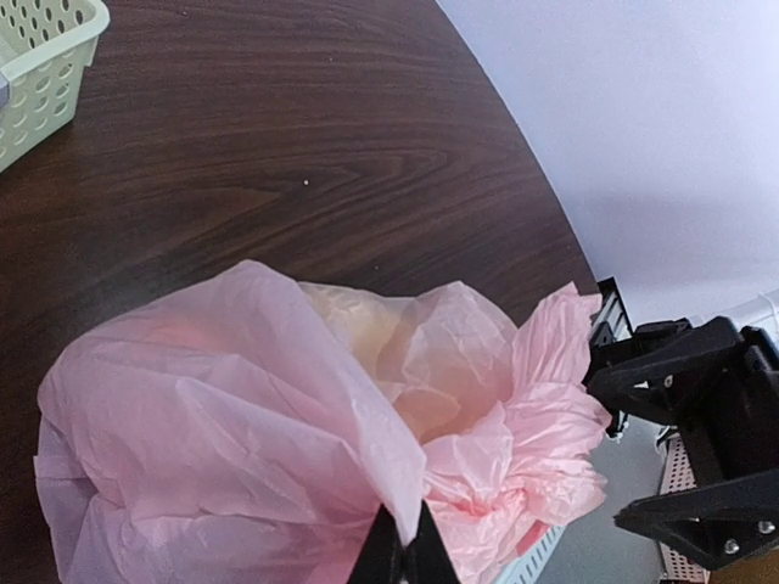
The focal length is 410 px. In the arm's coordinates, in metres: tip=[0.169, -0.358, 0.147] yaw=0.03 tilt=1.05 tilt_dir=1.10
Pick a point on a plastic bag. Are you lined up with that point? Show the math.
Plastic bag: at (231, 428)
Going straight down, the gripper lands at: (367, 512)
Gap right in the picture ≈ -0.034 m
Gap up in the picture ≈ 0.021 m
Picture right, in the arm's axes = (cos(yaw), sin(yaw)) = (cos(0.03), sin(0.03)) = (1.000, 0.030)
Picture up, in the arm's axes = (-sin(yaw), cos(yaw)) = (-0.030, 1.000)
Move = gap right * picture right + gap up * picture up = -0.034 * (1.000, 0.030) + 0.021 * (-0.030, 1.000) = (-0.035, 0.020) m
Target = tip + move = (0.169, -0.358) + (-0.035, 0.020) = (0.134, -0.338) m
Length of the move = sqrt((-0.035)^2 + 0.020^2) = 0.040 m
Lined up (within 0.02 m)? 0.040 >= 0.02, so no
